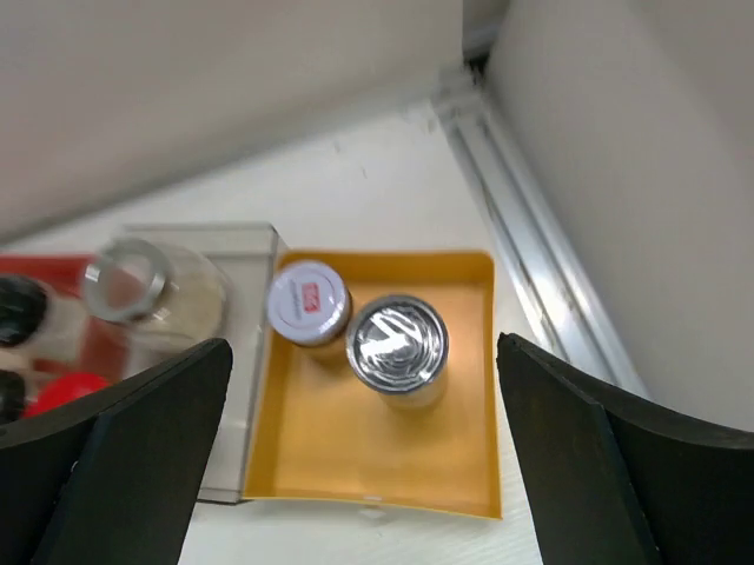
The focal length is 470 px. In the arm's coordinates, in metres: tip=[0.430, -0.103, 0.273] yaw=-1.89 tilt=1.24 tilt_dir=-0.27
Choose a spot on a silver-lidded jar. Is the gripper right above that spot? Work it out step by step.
Silver-lidded jar: pixel (399, 341)
Spot straight below the gripper: (405, 402)
Gap right in the image ~ -0.001 m
Gap up in the image ~ 0.034 m
Image right, in the arm's axes = (cos(yaw), sin(yaw)) = (cos(-1.89), sin(-1.89)) = (-0.314, -0.949)
Image up, in the arm's axes = (-sin(yaw), cos(yaw)) = (0.949, -0.314)
Move = gap right * image right + gap up * image up = -0.001 * (-0.314, -0.949) + 0.034 * (0.949, -0.314) = (0.033, -0.010) m
Goal = tip + move = (0.430, -0.103) + (0.033, -0.010) = (0.463, -0.113) m
Length of the move = sqrt(0.033**2 + (-0.010)**2) = 0.034 m
Lined up (within 0.02 m)? 0.034 >= 0.02, so no
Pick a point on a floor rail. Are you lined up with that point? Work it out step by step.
Floor rail: pixel (530, 247)
Spot straight below the gripper: (405, 402)
Gap right in the image ~ 0.110 m
Gap up in the image ~ 0.154 m
Image right, in the arm's axes = (cos(yaw), sin(yaw)) = (cos(-1.89), sin(-1.89)) = (-0.314, -0.949)
Image up, in the arm's axes = (-sin(yaw), cos(yaw)) = (0.949, -0.314)
Move = gap right * image right + gap up * image up = 0.110 * (-0.314, -0.949) + 0.154 * (0.949, -0.314) = (0.112, -0.153) m
Goal = tip + move = (0.430, -0.103) + (0.112, -0.153) = (0.542, -0.256) m
Length of the move = sqrt(0.112**2 + (-0.153)**2) = 0.190 m
Lined up (within 0.02 m)? 0.190 >= 0.02, so no
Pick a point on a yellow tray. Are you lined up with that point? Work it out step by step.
Yellow tray: pixel (355, 460)
Spot straight below the gripper: (405, 402)
Gap right in the image ~ -0.054 m
Gap up in the image ~ -0.032 m
Image right, in the arm's axes = (cos(yaw), sin(yaw)) = (cos(-1.89), sin(-1.89)) = (-0.314, -0.949)
Image up, in the arm's axes = (-sin(yaw), cos(yaw)) = (0.949, -0.314)
Move = gap right * image right + gap up * image up = -0.054 * (-0.314, -0.949) + (-0.032) * (0.949, -0.314) = (-0.013, 0.061) m
Goal = tip + move = (0.430, -0.103) + (-0.013, 0.061) = (0.417, -0.042) m
Length of the move = sqrt((-0.013)**2 + 0.061**2) = 0.062 m
Lined up (within 0.02 m)? 0.062 >= 0.02, so no
